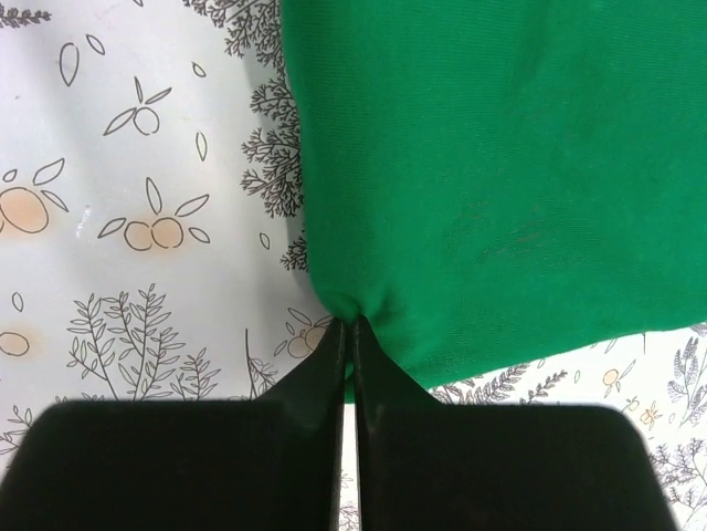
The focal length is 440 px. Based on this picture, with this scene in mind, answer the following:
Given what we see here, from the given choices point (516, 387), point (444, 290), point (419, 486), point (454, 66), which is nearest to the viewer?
point (419, 486)

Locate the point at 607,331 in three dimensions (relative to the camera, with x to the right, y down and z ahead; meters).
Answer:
(0.104, 0.025, 0.176)

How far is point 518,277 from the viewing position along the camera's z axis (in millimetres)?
156

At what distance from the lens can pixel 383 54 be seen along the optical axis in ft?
0.373

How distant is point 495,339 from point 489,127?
3.04 inches

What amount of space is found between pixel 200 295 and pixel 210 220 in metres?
0.025

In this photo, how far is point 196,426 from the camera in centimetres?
3.3

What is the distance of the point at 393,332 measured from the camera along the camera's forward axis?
15.0cm

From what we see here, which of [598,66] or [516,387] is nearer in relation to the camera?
[598,66]

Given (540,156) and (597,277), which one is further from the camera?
(597,277)

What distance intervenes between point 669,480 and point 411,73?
0.268 m

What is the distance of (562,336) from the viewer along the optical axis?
0.563 ft

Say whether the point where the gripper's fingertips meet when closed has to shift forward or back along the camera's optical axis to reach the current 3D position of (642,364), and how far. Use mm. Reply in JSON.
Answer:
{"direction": "forward", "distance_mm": 49}

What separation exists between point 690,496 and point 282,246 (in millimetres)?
287

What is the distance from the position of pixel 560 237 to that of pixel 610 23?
0.219 feet

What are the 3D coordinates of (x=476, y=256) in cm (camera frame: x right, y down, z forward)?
(4.2, -0.5, 15.0)

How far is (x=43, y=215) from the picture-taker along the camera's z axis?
0.388 ft

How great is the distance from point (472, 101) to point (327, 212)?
0.054 m

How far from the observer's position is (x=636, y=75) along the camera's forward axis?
13.6cm

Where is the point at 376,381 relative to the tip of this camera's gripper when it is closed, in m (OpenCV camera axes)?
(0.006, 0.004, -0.060)

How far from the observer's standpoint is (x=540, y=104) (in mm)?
133

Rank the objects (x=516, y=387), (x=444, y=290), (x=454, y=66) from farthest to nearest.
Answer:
(x=516, y=387), (x=444, y=290), (x=454, y=66)

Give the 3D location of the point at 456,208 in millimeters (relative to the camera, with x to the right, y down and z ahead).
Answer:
(33, -20, 141)

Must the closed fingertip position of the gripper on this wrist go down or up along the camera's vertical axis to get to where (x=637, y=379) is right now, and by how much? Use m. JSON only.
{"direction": "down", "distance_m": 0.032}

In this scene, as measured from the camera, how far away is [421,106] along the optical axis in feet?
0.403

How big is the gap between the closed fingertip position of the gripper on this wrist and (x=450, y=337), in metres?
0.038

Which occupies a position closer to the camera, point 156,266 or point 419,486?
point 419,486
